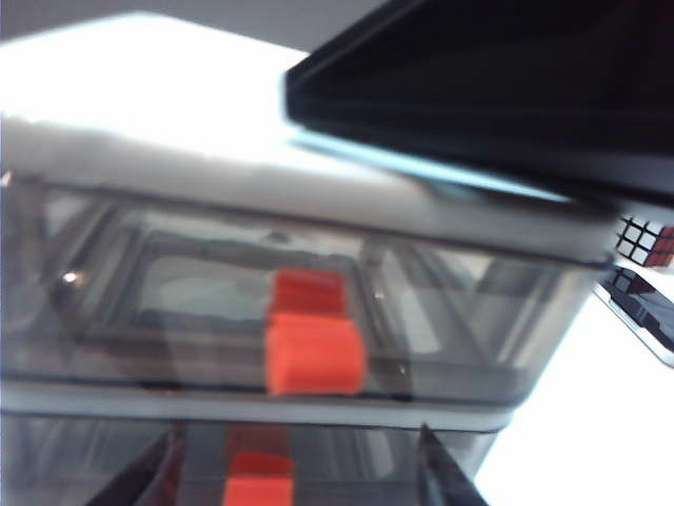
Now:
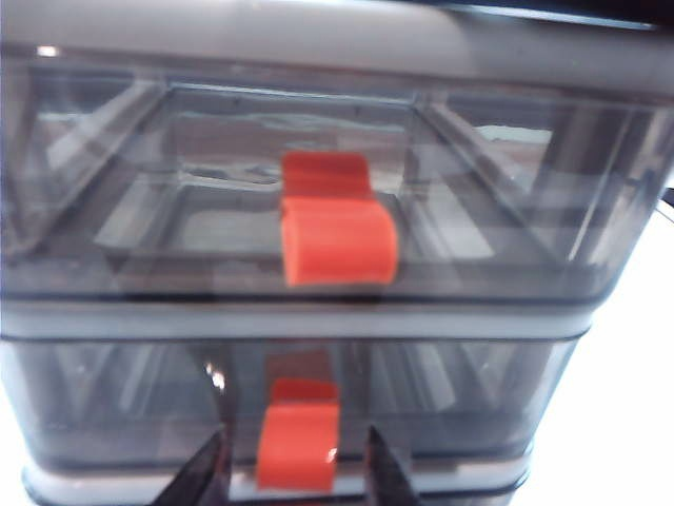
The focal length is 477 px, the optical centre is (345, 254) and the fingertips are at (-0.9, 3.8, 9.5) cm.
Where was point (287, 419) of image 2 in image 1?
[247, 490]
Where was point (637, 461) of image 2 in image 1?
out of view
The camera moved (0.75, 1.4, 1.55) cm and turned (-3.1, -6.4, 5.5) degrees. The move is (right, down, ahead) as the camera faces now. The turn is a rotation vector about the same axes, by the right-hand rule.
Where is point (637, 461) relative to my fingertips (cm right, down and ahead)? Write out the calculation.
In image 1: out of view, so can't triangulate
Depth by eye ≈ 19.5 cm
Right of the camera = (x - centre x) × depth / focal length = (637 - 345) × 19.5 / 477 = 11.9 cm
Down from the camera = (y - centre y) × depth / focal length = (461 - 254) × 19.5 / 477 = 8.5 cm
From the fingertips = (right, down, depth) - fingertips = (11.9, 8.5, 19.5) - (-0.9, 3.8, 9.5) = (12.8, 4.7, 10.0) cm
Would the fingertips close on that exact spot? no
